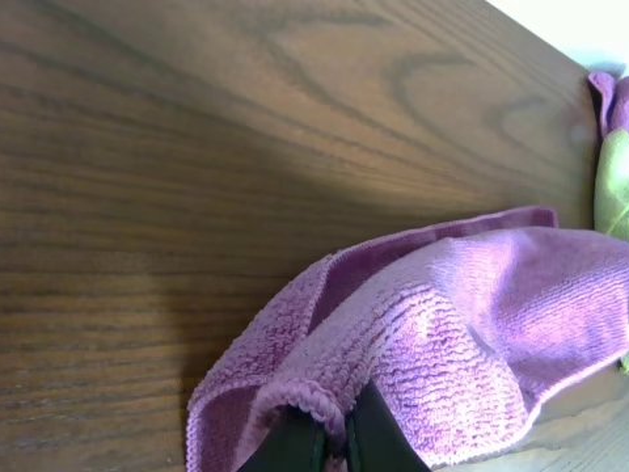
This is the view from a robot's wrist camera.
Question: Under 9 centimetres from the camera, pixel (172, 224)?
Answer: nope

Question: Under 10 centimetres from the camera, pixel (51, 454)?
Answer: nope

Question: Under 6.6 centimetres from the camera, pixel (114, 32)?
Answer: nope

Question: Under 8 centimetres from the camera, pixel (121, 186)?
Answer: nope

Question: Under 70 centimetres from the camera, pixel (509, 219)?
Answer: yep

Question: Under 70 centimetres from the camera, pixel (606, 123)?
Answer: yep

